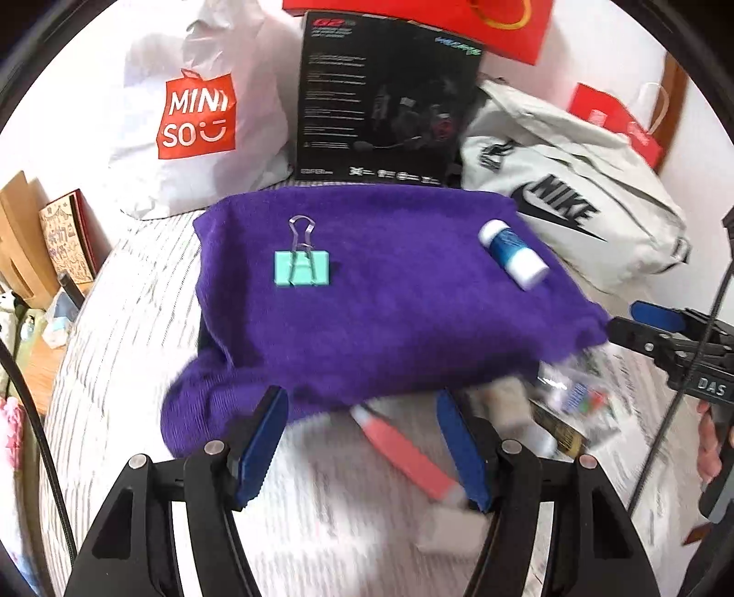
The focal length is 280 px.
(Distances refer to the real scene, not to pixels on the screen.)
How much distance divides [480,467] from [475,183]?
0.380 metres

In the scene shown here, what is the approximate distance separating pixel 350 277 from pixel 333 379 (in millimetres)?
96

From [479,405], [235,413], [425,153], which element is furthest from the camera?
[425,153]

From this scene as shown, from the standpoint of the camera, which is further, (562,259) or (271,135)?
(562,259)

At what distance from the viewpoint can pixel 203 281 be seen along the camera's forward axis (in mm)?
170

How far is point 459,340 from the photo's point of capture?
205mm

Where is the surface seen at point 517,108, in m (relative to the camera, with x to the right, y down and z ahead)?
(0.182, -0.248, 0.224)

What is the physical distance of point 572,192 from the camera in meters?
0.253

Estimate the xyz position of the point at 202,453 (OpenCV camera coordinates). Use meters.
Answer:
(-0.047, 0.039, 0.066)

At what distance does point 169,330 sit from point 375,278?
0.175 meters

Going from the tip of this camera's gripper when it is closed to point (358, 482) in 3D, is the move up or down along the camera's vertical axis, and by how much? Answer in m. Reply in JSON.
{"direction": "down", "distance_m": 0.059}

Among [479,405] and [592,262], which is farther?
[592,262]

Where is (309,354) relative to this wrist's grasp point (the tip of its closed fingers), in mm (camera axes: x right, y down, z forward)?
(-35, -11, 53)

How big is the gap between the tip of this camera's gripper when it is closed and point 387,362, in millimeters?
58

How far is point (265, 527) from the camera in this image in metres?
0.118

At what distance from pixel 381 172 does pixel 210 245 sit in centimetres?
24.3

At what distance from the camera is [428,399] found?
0.587 feet

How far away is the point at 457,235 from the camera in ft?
0.953

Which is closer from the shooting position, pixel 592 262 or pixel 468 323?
pixel 468 323

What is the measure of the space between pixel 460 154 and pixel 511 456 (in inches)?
15.29

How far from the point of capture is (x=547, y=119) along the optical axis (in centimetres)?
22.4

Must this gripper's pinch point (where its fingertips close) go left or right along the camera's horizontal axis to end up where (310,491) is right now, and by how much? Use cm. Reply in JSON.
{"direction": "left", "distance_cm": 2.9}

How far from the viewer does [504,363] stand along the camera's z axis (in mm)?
180

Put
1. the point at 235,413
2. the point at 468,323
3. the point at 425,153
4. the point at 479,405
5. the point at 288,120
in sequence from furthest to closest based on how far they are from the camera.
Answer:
1. the point at 425,153
2. the point at 288,120
3. the point at 468,323
4. the point at 479,405
5. the point at 235,413

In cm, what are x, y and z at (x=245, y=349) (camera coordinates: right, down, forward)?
(-7.8, 2.0, 17.5)

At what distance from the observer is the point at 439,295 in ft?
0.756

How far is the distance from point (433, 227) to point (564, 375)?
0.204 metres
